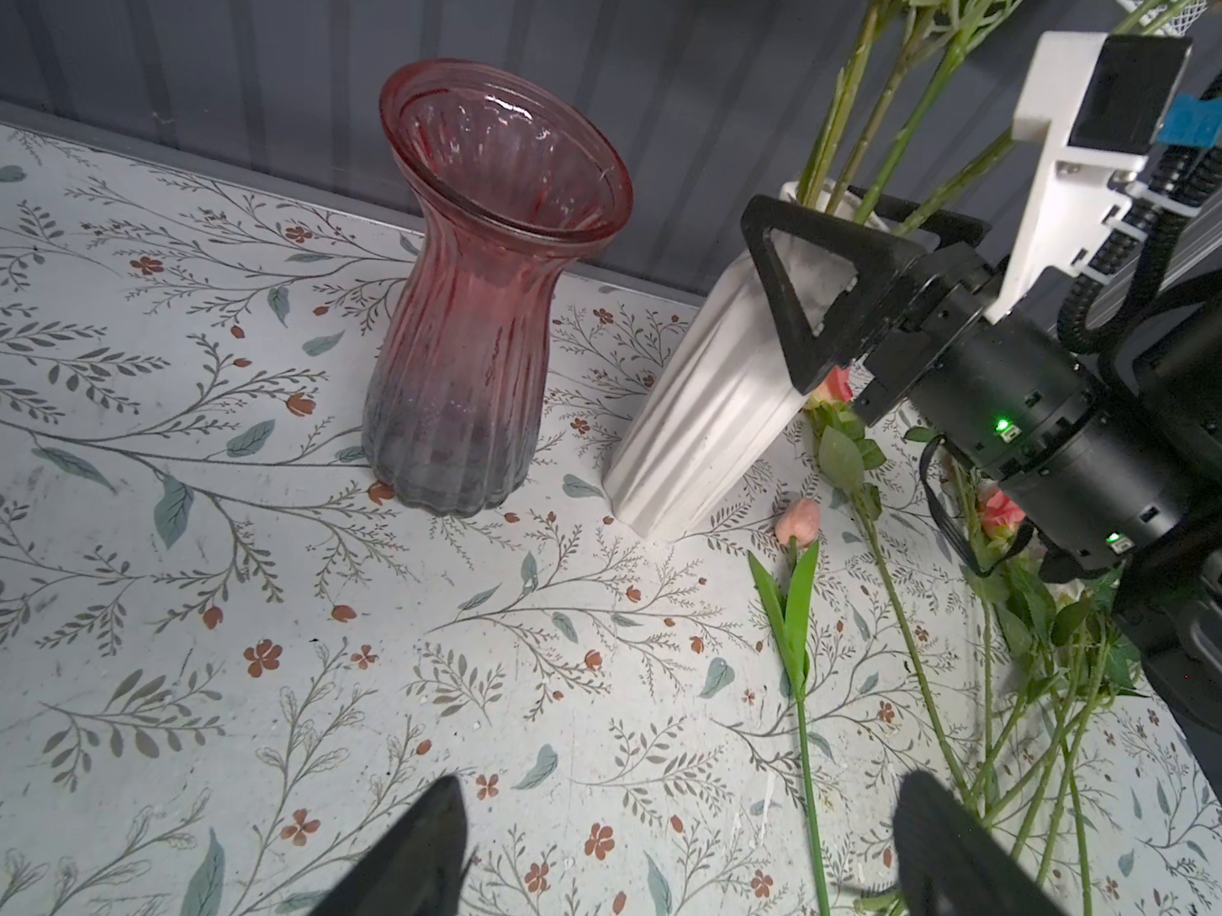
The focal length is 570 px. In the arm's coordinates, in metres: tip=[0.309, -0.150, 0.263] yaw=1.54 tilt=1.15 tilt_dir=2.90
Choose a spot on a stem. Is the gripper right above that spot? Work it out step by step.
Stem: pixel (812, 819)
Spot straight below the gripper: (463, 893)
Error right in the image ≈ 0.209 m
Error up in the image ≈ 0.038 m
Image right, in the arm's axes = (cos(yaw), sin(yaw)) = (cos(1.54), sin(1.54)) = (0.031, 1.000)
Image up, in the arm's axes = (-sin(yaw), cos(yaw)) = (-1.000, 0.031)
Move = error right * image right + error up * image up = 0.209 * (0.031, 1.000) + 0.038 * (-1.000, 0.031) = (-0.032, 0.210) m
New position = tip + move = (0.309, -0.150) + (-0.032, 0.210) = (0.277, 0.060) m
Distance to move = sqrt((-0.032)^2 + 0.210^2) = 0.212 m
Lined up (within 0.02 m)? 0.212 >= 0.02, so no
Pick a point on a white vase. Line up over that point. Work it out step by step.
White vase: pixel (722, 402)
Spot straight below the gripper: (463, 893)
Error right in the image ≈ 0.075 m
Error up in the image ≈ 0.205 m
Image right, in the arm's axes = (cos(yaw), sin(yaw)) = (cos(1.54), sin(1.54)) = (0.031, 1.000)
Image up, in the arm's axes = (-sin(yaw), cos(yaw)) = (-1.000, 0.031)
Move = error right * image right + error up * image up = 0.075 * (0.031, 1.000) + 0.205 * (-1.000, 0.031) = (-0.203, 0.081) m
New position = tip + move = (0.309, -0.150) + (-0.203, 0.081) = (0.106, -0.069) m
Distance to move = sqrt((-0.203)^2 + 0.081^2) = 0.219 m
Lined up before the move (within 0.02 m)? 0.219 >= 0.02, so no
